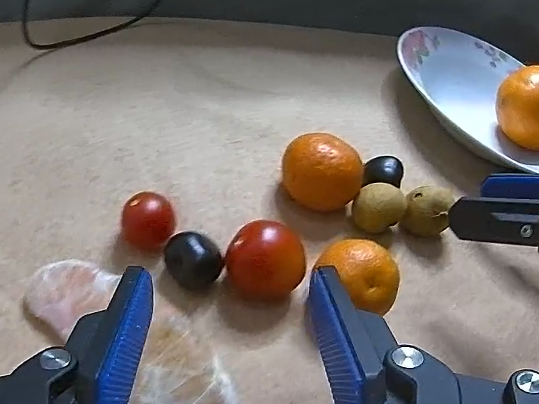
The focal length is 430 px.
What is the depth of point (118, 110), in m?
0.240
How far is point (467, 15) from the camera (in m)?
0.368
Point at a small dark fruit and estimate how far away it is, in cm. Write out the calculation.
Pixel: (191, 258)
Opposite edges: (176, 234), (211, 284)
Span in pixels = sqrt((211 - 176)^2 + (284 - 234)^2) = 61 px
Physical span: about 2.4 cm
Distance from the camera = focal length * physical span / span in pixels = 430 * 2.4 / 61 = 16.9 cm
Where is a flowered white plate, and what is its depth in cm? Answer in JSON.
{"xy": [457, 73], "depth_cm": 32.7}
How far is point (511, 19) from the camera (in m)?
0.374
